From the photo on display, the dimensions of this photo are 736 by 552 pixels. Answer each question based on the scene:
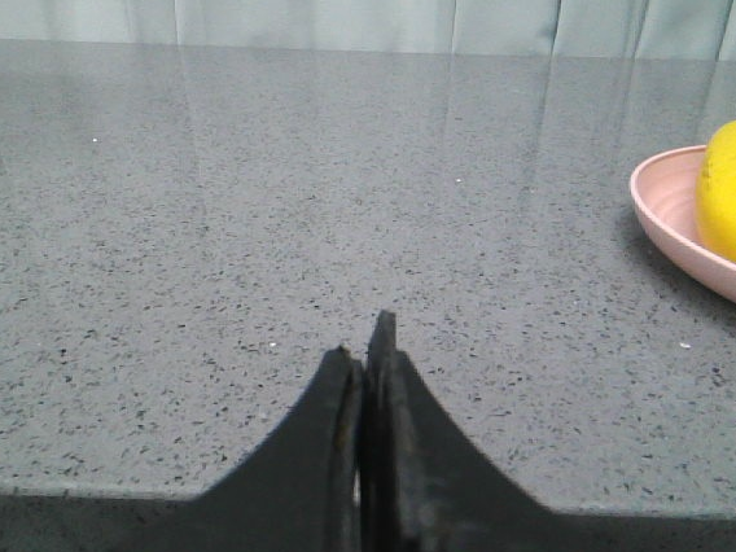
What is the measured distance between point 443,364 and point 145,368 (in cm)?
10.5

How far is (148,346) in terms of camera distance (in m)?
0.236

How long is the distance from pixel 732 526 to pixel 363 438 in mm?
129

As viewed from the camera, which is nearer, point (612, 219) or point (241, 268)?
point (241, 268)

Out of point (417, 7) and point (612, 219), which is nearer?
point (612, 219)

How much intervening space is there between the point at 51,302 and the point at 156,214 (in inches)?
3.41

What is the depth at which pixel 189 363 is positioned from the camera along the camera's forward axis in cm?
22.7

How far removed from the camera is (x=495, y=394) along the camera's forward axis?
215 mm

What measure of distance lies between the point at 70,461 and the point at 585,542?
0.166m

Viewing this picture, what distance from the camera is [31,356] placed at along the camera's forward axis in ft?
0.754

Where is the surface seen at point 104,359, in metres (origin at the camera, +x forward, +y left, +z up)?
(0.229, 0.093, -0.030)

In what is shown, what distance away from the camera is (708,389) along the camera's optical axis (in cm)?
21.9

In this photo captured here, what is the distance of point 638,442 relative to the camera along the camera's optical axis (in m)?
0.197

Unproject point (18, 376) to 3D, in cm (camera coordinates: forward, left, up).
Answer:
(22.1, 11.9, -3.4)

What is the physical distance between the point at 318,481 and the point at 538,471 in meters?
0.131

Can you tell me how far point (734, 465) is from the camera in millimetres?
190

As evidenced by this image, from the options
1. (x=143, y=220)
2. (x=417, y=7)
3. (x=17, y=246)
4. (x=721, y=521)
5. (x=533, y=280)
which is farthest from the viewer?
(x=417, y=7)

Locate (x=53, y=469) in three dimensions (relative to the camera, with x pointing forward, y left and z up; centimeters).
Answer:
(18.6, 9.0, -5.5)

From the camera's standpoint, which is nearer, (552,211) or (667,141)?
(552,211)

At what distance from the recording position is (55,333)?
0.795ft

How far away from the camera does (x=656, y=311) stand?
260 millimetres

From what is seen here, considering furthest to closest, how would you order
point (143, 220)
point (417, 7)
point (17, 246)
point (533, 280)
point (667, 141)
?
point (417, 7) > point (667, 141) > point (143, 220) > point (17, 246) > point (533, 280)

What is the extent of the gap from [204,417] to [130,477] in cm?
2.8
